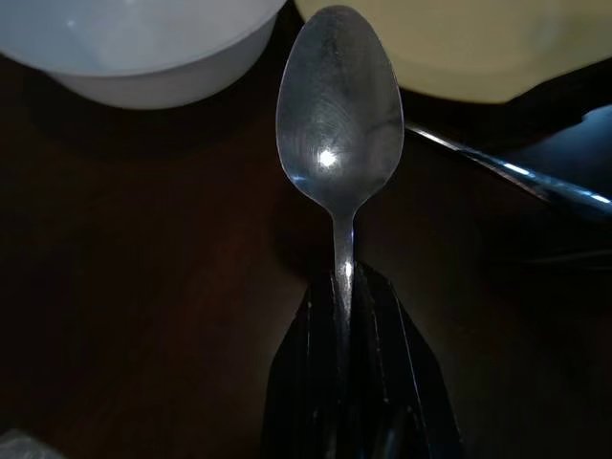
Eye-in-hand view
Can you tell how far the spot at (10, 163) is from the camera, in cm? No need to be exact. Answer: 18 cm
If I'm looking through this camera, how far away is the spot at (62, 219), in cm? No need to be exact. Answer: 17 cm
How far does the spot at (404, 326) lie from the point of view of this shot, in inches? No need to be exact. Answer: 3 in
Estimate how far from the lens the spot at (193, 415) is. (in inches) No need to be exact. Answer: 5 in
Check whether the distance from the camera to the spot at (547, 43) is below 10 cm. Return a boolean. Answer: false
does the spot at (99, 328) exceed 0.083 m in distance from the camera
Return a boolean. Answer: true
